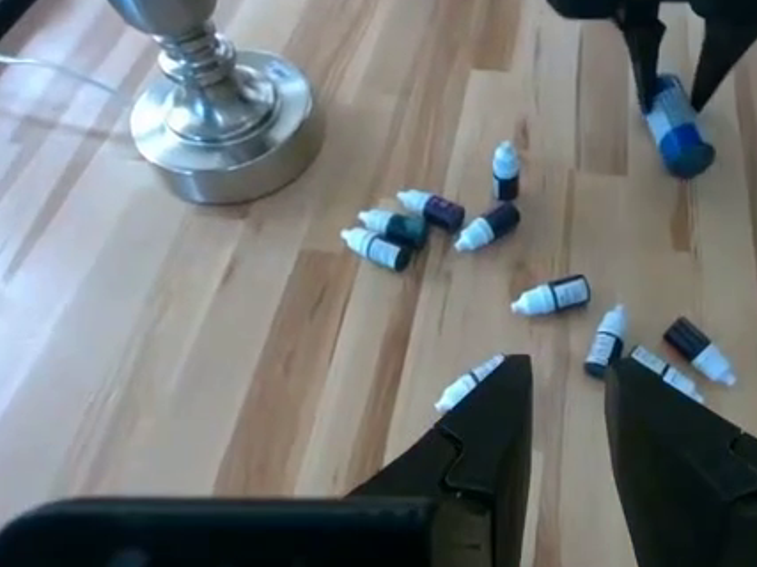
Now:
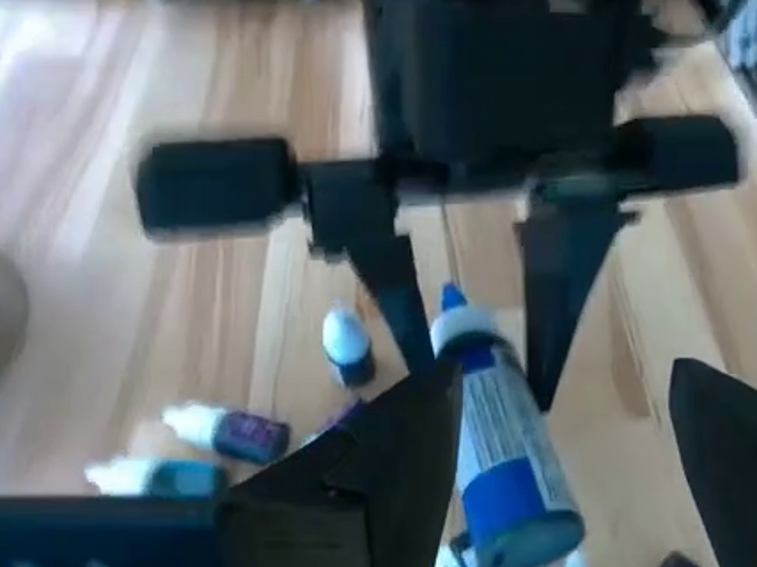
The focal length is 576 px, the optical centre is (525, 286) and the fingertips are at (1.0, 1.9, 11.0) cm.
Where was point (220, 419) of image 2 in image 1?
[427, 199]
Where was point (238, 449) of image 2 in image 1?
[437, 216]
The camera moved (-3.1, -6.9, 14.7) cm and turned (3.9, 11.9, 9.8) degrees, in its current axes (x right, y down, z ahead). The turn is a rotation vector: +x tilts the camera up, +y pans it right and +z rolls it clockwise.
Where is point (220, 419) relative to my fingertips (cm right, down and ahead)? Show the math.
In image 1: (427, 199)
Lens distortion: small
Corrected for the turn = (427, 199) rotated by (-3.9, -11.9, -9.8) degrees = (288, 264)
Parallax in y = 264 - 419 = -155 px
Pixels from centre = 264 - 286 = -22 px
Depth = (focal length × move down - pixels from centre × move ahead) / parallax = (576 × (-6.9) - (-22) × 14.7) / (-155) = (-3974.4 - (-323.4)) / (-155) = -3651 / (-155) = 23.6 cm
Right of the camera ≈ -12.7 cm
Down from the camera ≈ 5.4 cm
Offset = (right, down, depth) - fingertips = (-12.7, 5.4, 23.6) - (1.0, 1.9, 11.0) = (-13.7, 3.5, 12.6) cm
Between the fingers? no
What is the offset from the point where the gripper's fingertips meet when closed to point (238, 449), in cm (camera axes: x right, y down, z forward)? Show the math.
In image 1: (437, 216)
Lens distortion: small
Corrected for the turn = (437, 216) rotated by (-3.9, -11.9, -9.8) degrees = (302, 280)
Parallax in y = 280 - 449 = -169 px
Pixels from centre = 280 - 286 = -6 px
Depth = (focal length × move down - pixels from centre × move ahead) / parallax = (576 × (-6.9) - (-6) × 14.7) / (-169) = (-3974.4 - (-88.2)) / (-169) = -3886.2 / (-169) = 23.0 cm
Right of the camera = (x - centre x) × depth / focal length = (238 - 525) × 23.0 / 576 = -11.5 cm
Down from the camera = (y - centre y) × depth / focal length = (449 - 286) × 23.0 / 576 = 6.5 cm
Offset = (right, down, depth) - fingertips = (-11.5, 6.5, 23.0) - (1.0, 1.9, 11.0) = (-12.5, 4.6, 12.0) cm
Between the fingers? no
